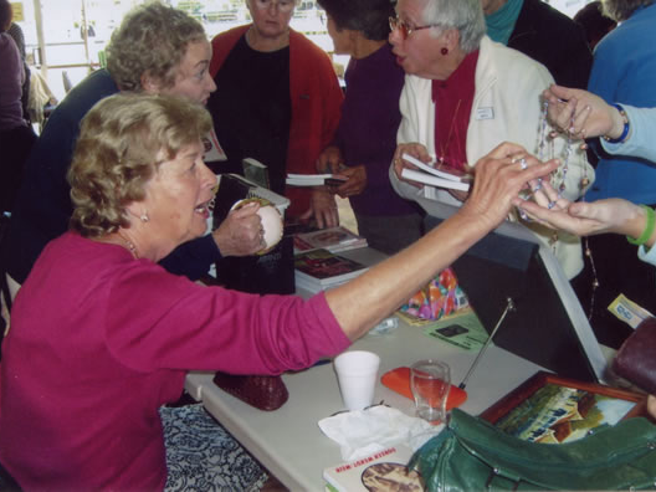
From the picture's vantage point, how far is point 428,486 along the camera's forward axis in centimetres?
100

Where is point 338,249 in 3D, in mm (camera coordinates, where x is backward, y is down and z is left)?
(-2601, 13, -43)

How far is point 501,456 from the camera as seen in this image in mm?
972

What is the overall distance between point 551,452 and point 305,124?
263 centimetres

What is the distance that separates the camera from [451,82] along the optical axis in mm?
2343

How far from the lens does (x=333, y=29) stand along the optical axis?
2875 mm

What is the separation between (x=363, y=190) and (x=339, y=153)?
37 centimetres

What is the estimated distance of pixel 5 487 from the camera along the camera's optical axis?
3.70 ft

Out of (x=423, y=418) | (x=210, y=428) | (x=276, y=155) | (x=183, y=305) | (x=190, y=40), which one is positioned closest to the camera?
(x=183, y=305)

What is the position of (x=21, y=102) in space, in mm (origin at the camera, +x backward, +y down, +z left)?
(-4425, -978, 2086)

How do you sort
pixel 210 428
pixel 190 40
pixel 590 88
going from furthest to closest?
1. pixel 590 88
2. pixel 190 40
3. pixel 210 428

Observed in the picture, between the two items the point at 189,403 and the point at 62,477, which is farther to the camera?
the point at 189,403

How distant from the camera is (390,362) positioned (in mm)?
1728

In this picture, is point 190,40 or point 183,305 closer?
point 183,305

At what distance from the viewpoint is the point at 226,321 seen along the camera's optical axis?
1219 mm

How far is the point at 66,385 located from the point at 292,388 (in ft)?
1.77

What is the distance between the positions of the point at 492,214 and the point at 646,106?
166 centimetres

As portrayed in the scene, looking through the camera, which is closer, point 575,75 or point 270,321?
point 270,321

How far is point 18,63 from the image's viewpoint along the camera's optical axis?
13.3 ft

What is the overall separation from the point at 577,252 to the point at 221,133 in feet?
6.05

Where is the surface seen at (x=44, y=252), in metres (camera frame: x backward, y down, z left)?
(-1.44, 0.02, 0.63)

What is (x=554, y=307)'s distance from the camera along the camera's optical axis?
4.66 feet

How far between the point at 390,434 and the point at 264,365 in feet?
1.10
